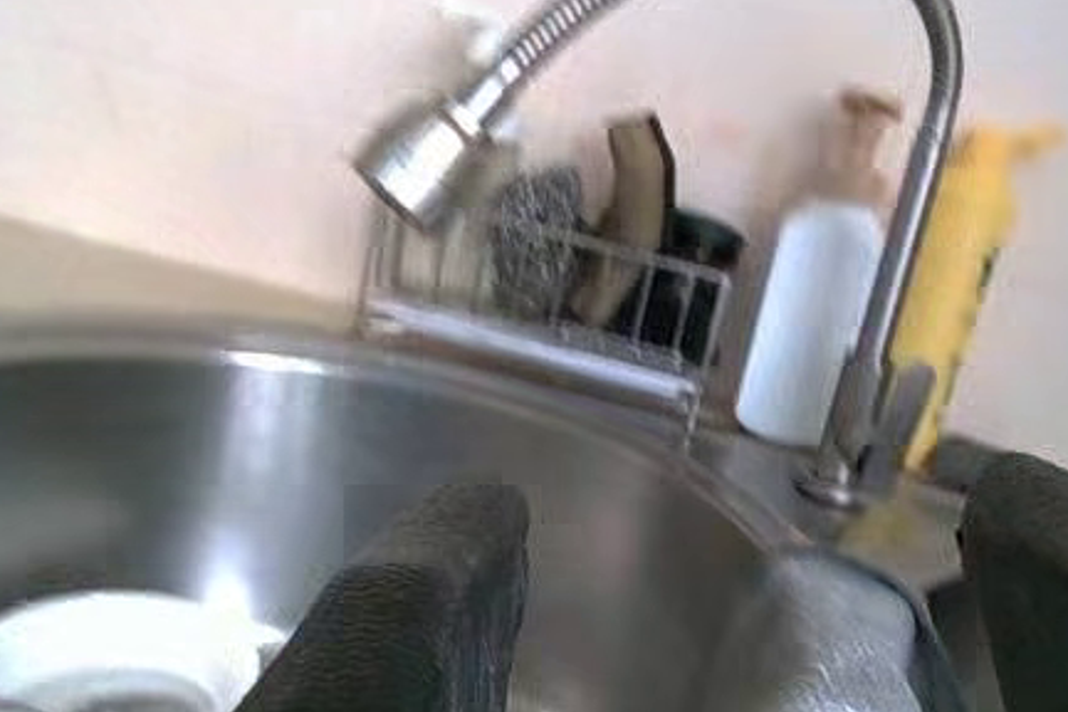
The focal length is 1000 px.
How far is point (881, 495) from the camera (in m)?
0.513
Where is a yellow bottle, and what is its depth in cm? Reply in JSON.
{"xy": [975, 208], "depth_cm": 53.1}
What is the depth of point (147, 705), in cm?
44.2
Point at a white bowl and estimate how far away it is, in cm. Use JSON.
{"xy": [53, 653], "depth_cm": 43.7}
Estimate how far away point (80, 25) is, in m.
0.594
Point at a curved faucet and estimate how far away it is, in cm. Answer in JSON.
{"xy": [421, 159], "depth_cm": 34.1}
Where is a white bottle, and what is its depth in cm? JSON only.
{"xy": [826, 248], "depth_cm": 52.3}
